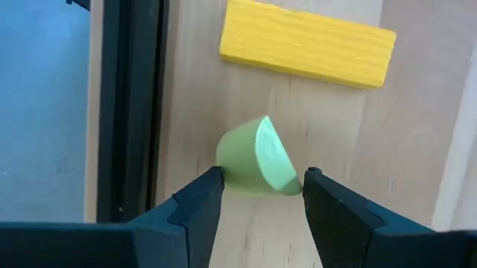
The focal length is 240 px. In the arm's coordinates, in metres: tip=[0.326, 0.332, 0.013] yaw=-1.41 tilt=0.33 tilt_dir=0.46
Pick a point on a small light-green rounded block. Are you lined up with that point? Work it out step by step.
Small light-green rounded block: at (256, 158)
Spot straight below the gripper: (263, 178)
Gap right in the picture ≈ -0.002 m
Gap up in the picture ≈ 0.011 m
Picture right, in the arm's axes = (cos(yaw), sin(yaw)) = (cos(-1.41), sin(-1.41)) = (0.160, -0.987)
Picture up, in the arm's axes = (-sin(yaw), cos(yaw)) = (0.987, 0.160)
Move = gap right * picture right + gap up * picture up = -0.002 * (0.160, -0.987) + 0.011 * (0.987, 0.160) = (0.011, 0.004) m
Goal = tip + move = (0.326, 0.332) + (0.011, 0.004) = (0.337, 0.336) m
Length of the move = sqrt(0.011^2 + 0.004^2) = 0.012 m
Lined up (within 0.02 m)? 0.012 < 0.02, so yes
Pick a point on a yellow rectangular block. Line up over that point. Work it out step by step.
Yellow rectangular block: at (307, 44)
Spot straight below the gripper: (263, 178)
Gap right in the picture ≈ 0.020 m
Gap up in the picture ≈ 0.059 m
Picture right, in the arm's axes = (cos(yaw), sin(yaw)) = (cos(-1.41), sin(-1.41)) = (0.160, -0.987)
Picture up, in the arm's axes = (-sin(yaw), cos(yaw)) = (0.987, 0.160)
Move = gap right * picture right + gap up * picture up = 0.020 * (0.160, -0.987) + 0.059 * (0.987, 0.160) = (0.061, -0.010) m
Goal = tip + move = (0.326, 0.332) + (0.061, -0.010) = (0.387, 0.322) m
Length of the move = sqrt(0.061^2 + (-0.010)^2) = 0.062 m
Lined up to begin with (within 0.02 m)? 0.062 >= 0.02, so no
